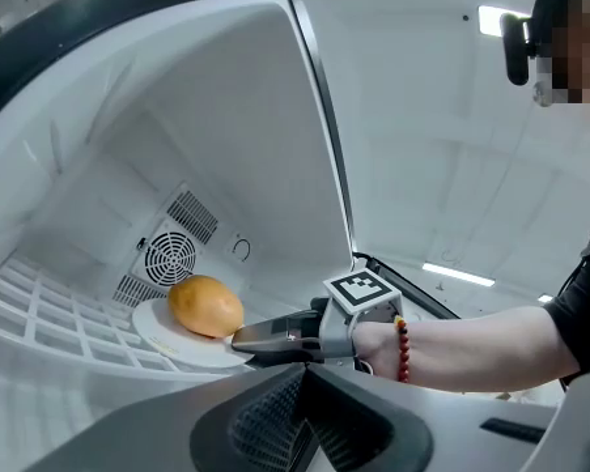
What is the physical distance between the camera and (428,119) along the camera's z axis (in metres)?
1.502

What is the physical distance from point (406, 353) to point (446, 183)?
245.2cm

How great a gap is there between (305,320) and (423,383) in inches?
5.37

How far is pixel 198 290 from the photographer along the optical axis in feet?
0.668

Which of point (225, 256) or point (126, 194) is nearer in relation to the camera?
point (126, 194)

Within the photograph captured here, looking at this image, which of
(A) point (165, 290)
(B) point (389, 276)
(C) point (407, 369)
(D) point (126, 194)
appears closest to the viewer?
(C) point (407, 369)

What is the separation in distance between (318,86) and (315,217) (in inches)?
6.53

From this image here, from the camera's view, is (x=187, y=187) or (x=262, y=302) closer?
(x=187, y=187)

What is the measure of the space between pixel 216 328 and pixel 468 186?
2612 millimetres

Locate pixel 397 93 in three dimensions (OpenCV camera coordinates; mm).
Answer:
(864, -1272, 1449)

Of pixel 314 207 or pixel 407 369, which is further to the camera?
pixel 314 207

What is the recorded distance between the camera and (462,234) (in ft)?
7.310

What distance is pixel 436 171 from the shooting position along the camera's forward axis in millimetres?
1849

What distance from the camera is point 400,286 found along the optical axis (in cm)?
35.2

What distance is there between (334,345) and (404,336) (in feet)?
0.229

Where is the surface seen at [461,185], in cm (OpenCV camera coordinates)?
(181.1, -61.9, 178.8)

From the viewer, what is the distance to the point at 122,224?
206mm

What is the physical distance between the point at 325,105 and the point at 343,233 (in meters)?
0.174

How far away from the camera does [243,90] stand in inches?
6.20

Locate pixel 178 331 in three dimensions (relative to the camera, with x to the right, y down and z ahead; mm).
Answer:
(-132, 104, 188)

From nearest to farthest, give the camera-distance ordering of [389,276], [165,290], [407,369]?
1. [407,369]
2. [165,290]
3. [389,276]

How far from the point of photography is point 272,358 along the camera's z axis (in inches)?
7.41

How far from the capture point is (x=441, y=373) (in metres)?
0.132
